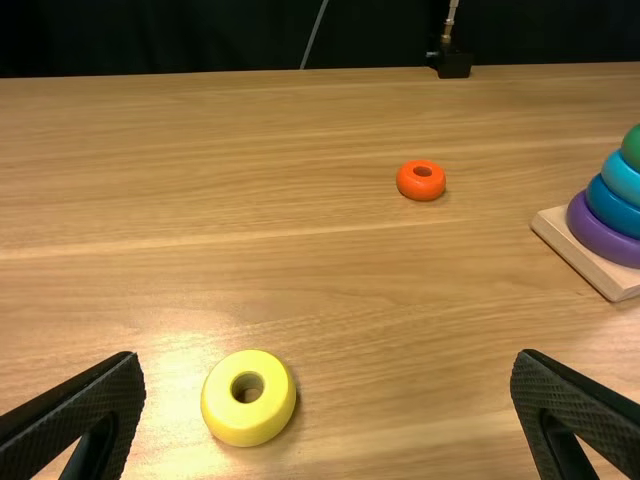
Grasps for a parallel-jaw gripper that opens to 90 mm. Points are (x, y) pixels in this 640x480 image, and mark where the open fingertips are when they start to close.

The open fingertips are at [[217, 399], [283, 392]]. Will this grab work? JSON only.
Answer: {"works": false, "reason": "too_narrow"}

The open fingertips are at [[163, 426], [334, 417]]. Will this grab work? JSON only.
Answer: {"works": true}

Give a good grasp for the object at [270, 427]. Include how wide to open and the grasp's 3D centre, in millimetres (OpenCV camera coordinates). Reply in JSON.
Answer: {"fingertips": [[182, 427], [312, 384]], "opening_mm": 70, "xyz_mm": [-38, 88, 205]}

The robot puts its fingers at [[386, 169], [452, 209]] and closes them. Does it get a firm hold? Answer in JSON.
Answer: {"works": true}

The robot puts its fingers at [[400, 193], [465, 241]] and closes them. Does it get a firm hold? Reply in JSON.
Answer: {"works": false, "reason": "finger_hits_object"}

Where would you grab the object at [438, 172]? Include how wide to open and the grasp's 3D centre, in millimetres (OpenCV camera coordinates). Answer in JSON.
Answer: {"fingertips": [[384, 179], [455, 193]], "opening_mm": 64, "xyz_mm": [87, -47, 354]}

